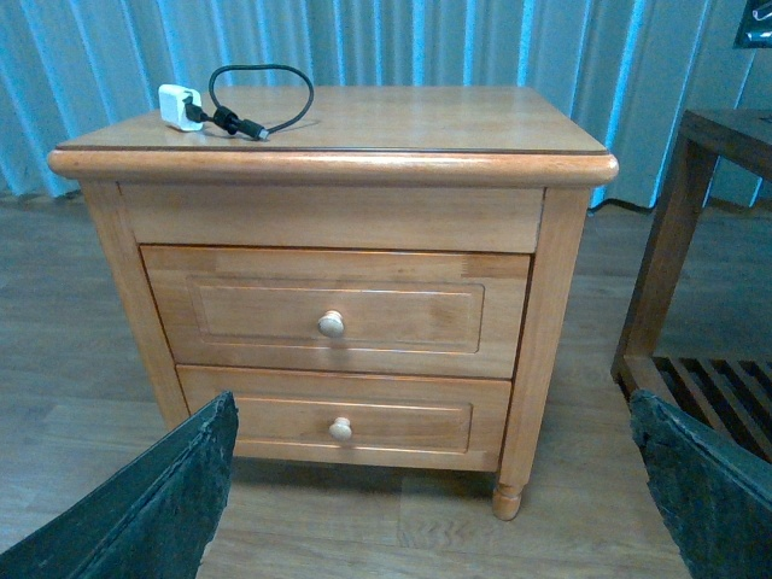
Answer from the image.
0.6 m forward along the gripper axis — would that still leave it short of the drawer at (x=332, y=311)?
Nope

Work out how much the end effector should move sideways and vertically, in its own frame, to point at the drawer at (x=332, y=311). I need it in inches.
left by 2.5, down by 7.1

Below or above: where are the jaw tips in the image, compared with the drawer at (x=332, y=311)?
Below

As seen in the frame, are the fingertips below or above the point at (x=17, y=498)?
Above

